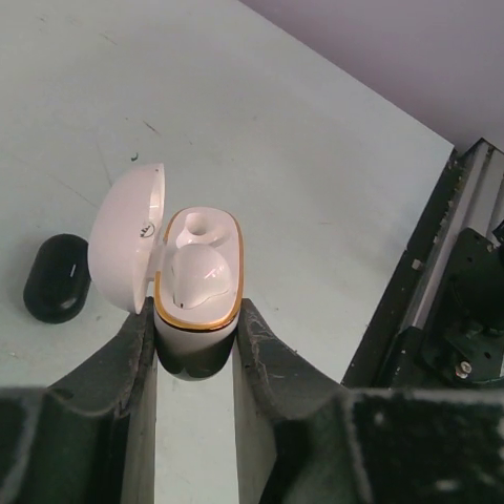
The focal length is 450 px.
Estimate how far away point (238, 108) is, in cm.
49.6
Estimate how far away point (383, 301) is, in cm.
41.0
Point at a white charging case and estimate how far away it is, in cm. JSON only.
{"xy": [185, 256], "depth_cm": 11.3}
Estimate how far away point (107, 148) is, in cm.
40.3
